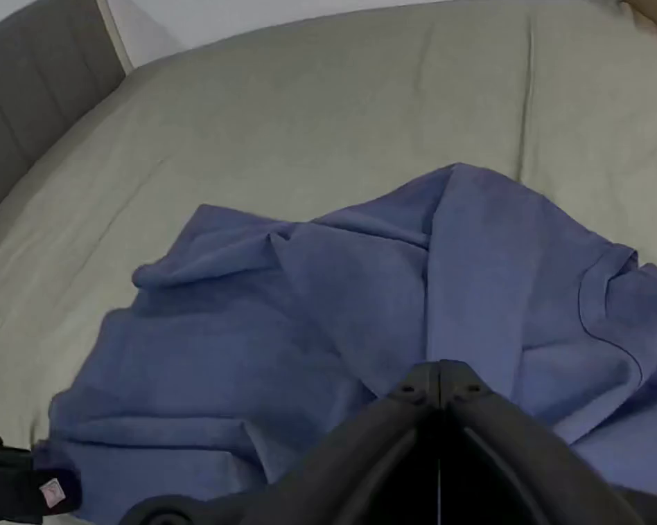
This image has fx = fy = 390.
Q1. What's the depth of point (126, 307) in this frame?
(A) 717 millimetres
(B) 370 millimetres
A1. B

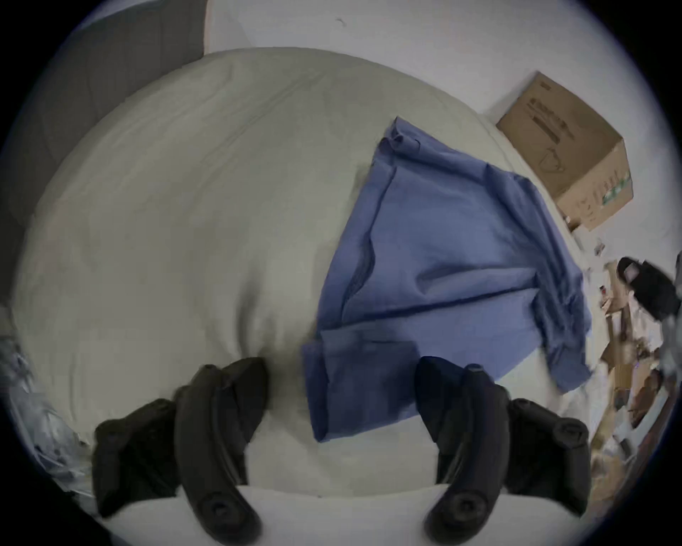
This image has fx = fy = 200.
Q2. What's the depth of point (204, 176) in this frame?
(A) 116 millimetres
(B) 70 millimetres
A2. A

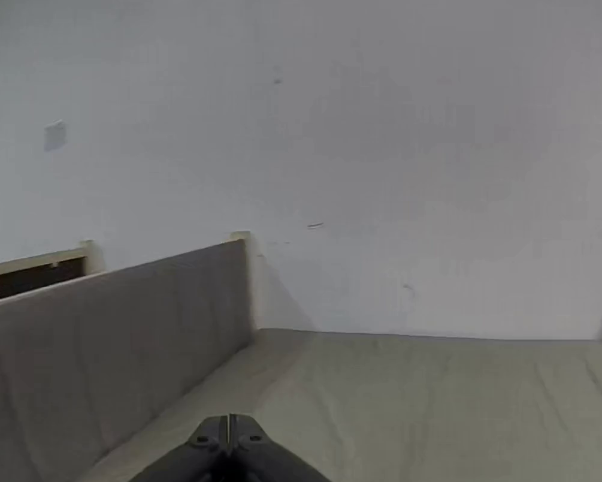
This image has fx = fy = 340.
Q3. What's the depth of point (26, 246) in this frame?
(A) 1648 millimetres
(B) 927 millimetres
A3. A

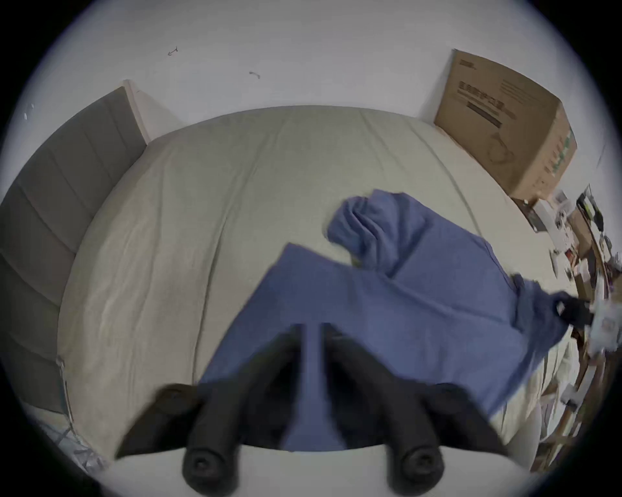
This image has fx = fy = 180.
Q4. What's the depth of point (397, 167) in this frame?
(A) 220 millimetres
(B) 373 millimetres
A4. B

